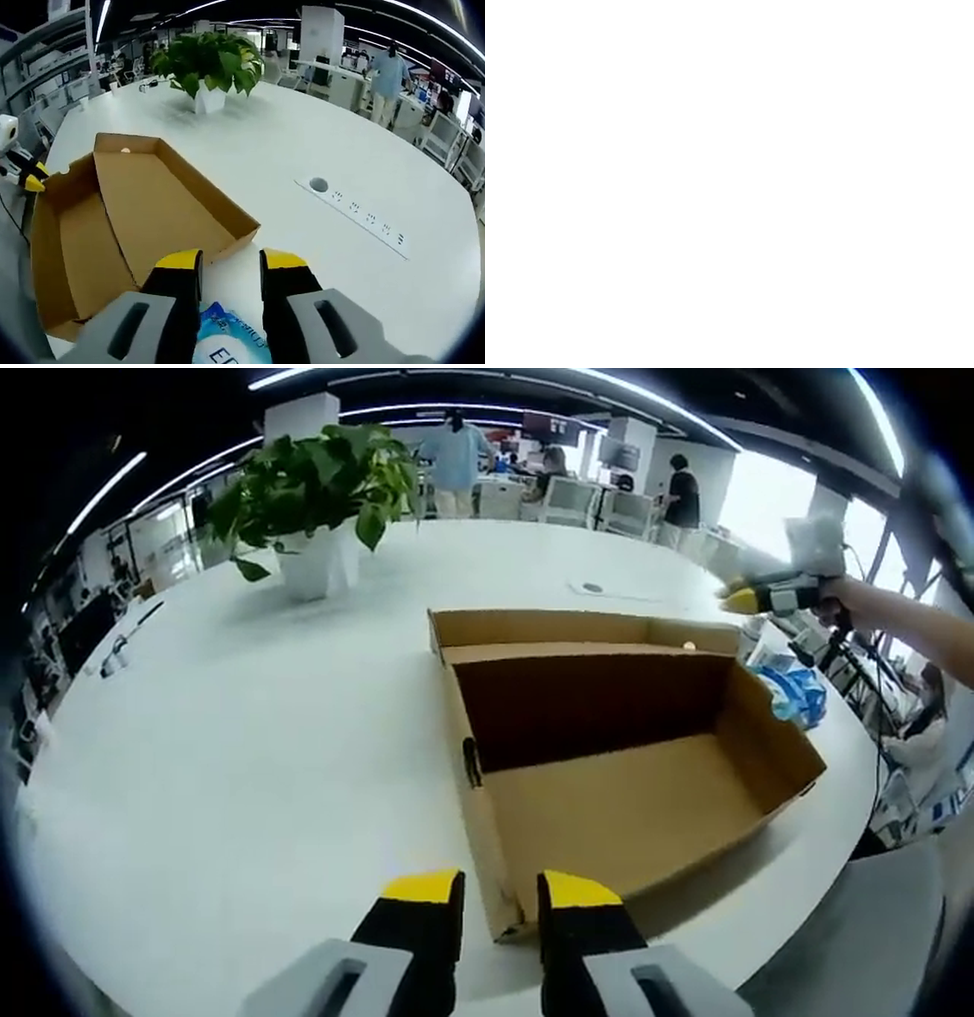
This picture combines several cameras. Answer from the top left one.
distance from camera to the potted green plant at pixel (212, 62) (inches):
16.8
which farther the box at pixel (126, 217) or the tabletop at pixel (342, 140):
tabletop
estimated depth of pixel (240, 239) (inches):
7.8
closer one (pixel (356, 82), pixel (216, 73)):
pixel (216, 73)
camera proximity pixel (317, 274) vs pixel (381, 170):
pixel (317, 274)
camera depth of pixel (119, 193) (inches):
8.2
